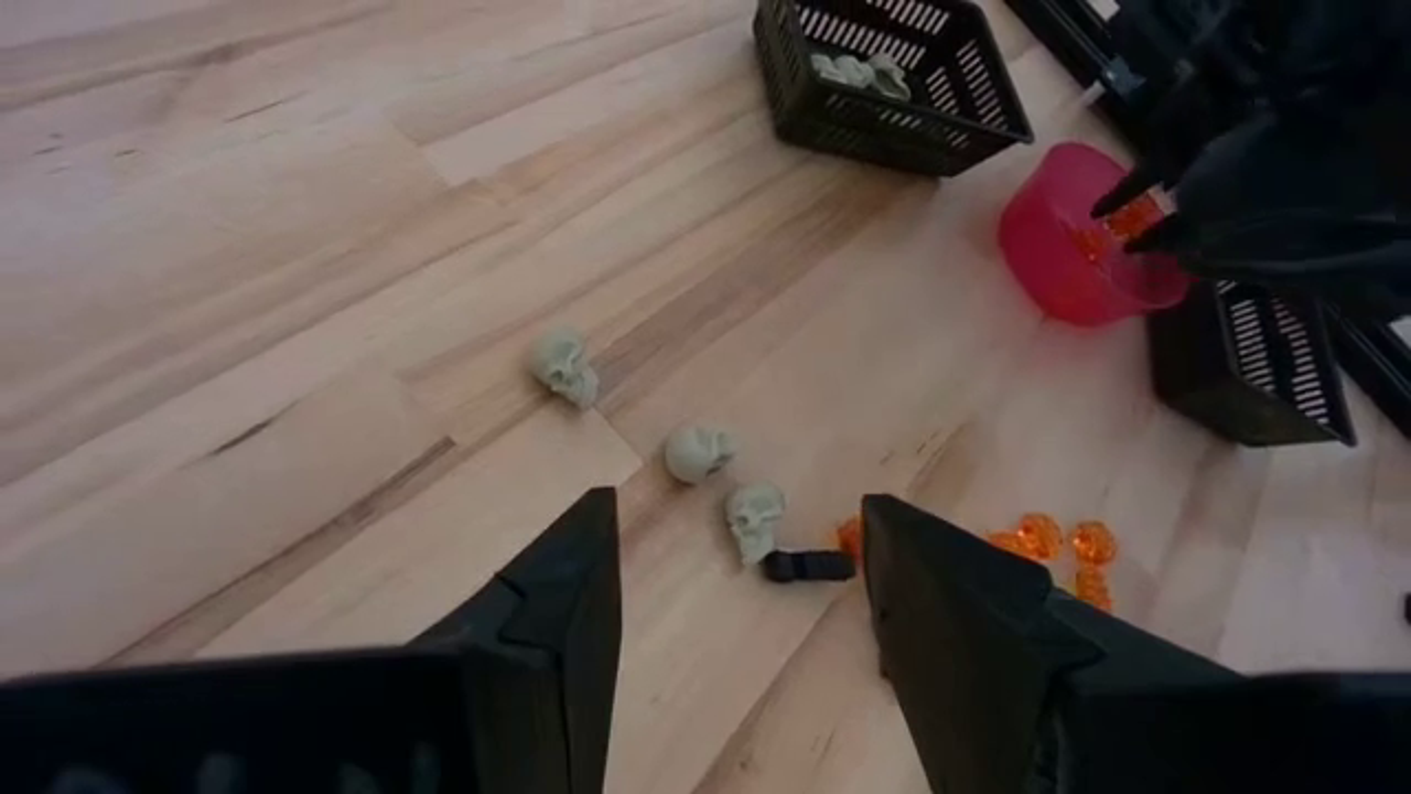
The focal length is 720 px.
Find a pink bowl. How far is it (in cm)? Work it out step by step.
Pixel: (1046, 201)
Edge pixels: (1036, 167), (1124, 315)
Apparent span = sqrt((1124 - 1036)^2 + (315 - 167)^2) = 172 px
True span: about 10.3 cm
Depth = focal length * true span / apparent span = 720 * 10.3 / 172 = 43.1 cm
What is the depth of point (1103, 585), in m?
0.35
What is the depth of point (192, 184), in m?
0.25
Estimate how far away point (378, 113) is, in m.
0.29
